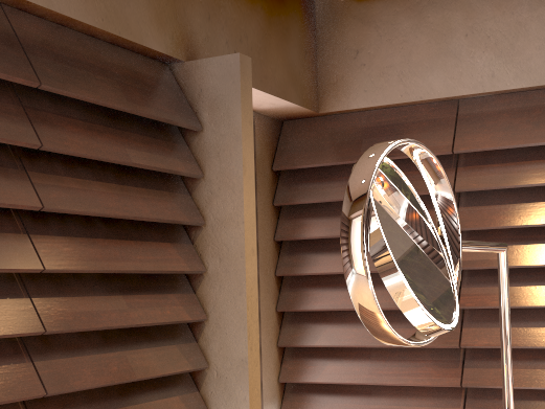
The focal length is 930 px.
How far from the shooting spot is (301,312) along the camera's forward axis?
4.99 meters

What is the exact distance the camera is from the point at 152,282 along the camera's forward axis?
3.46 metres

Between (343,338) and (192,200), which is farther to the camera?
(343,338)

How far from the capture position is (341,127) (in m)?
4.98

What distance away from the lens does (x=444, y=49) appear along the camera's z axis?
4725mm

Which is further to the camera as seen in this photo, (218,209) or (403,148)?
(218,209)

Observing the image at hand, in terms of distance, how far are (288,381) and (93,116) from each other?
7.19ft

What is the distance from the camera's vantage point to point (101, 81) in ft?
10.5

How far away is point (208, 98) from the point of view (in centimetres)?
373

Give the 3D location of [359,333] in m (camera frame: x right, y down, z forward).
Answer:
(0.45, 0.66, 4.77)

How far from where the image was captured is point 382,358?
4738mm

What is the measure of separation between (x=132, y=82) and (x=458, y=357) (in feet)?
7.20

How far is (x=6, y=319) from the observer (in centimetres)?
266

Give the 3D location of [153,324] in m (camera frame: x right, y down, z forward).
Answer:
(-0.43, 0.43, 3.32)

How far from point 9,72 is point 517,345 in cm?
274

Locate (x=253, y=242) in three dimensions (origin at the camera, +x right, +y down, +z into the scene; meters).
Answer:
(-0.08, 0.15, 3.68)

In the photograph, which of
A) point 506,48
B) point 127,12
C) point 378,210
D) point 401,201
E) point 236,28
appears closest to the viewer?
point 378,210

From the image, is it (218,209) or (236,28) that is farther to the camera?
(236,28)

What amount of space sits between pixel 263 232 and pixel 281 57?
0.92m

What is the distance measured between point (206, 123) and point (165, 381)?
40.6 inches

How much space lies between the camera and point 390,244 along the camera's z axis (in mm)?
766

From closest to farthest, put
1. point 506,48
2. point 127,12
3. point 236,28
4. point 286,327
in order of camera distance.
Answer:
point 127,12
point 236,28
point 506,48
point 286,327

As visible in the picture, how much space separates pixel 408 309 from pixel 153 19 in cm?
300
